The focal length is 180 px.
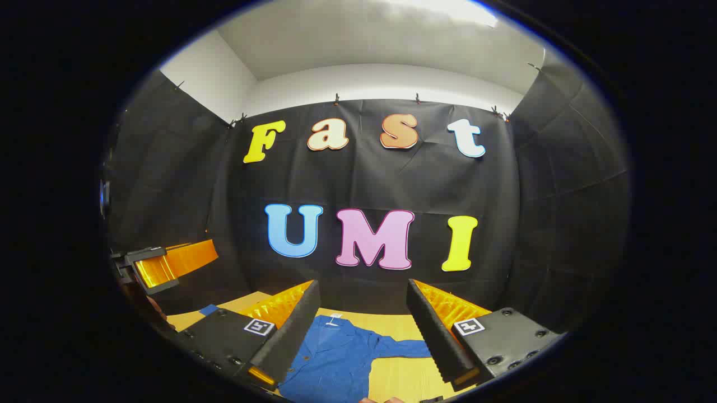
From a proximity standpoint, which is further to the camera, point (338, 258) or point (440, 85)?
point (440, 85)

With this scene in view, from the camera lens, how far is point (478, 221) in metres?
0.76

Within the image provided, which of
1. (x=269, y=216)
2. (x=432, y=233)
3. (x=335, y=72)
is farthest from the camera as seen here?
(x=335, y=72)

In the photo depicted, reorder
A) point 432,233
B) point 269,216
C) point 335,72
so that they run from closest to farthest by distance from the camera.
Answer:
point 432,233 < point 269,216 < point 335,72

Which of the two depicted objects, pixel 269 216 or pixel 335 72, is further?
pixel 335 72

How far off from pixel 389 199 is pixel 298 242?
0.51m

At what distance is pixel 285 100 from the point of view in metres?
1.08

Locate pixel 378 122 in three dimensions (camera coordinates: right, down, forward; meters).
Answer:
(0.096, -0.534, 0.888)

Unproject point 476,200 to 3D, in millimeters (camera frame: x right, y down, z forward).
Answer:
(588, -36, 770)

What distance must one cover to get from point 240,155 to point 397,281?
1.20m

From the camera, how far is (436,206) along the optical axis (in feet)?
2.59

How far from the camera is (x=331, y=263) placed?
820mm

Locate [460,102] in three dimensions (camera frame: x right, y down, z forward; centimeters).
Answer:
(68.7, -82.1, 89.3)

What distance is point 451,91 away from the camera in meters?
0.92

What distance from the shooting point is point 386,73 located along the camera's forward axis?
1.02 m

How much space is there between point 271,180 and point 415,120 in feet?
2.95

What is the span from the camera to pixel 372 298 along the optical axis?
0.78m

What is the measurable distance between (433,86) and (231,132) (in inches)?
56.94

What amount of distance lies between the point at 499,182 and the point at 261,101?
188.9 centimetres

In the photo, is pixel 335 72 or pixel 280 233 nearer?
pixel 280 233

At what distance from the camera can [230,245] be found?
0.80 m

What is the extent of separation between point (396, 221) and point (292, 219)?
0.52 metres

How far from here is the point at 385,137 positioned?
870 millimetres
